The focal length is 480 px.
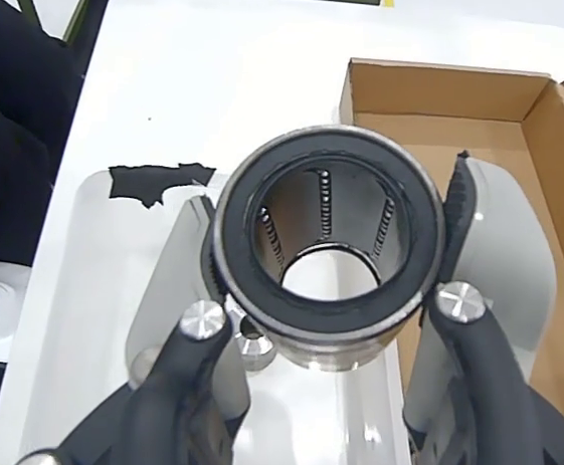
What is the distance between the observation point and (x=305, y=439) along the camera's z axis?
348 mm

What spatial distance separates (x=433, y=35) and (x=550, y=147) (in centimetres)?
20.8

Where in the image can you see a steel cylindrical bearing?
[325, 343]

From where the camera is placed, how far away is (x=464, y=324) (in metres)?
0.08

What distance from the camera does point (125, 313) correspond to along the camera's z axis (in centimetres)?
38.2

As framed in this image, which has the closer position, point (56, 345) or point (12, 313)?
point (56, 345)

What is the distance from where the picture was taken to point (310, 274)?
40.3cm

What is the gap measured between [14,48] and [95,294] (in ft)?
1.38

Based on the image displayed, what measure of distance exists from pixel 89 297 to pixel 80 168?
0.414 ft

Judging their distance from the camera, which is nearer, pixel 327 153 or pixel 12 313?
pixel 327 153

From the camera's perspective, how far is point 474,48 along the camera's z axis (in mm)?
544

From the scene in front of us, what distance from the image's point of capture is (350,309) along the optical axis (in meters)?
0.11

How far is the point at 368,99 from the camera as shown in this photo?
1.535 ft

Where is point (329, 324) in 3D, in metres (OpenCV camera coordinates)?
(0.010, 0.020, 0.105)

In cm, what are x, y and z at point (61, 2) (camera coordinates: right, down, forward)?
(-60.5, -62.8, 133.8)

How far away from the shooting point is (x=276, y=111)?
483 mm

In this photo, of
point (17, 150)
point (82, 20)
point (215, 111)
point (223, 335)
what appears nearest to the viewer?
point (223, 335)

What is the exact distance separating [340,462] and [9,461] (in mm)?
212
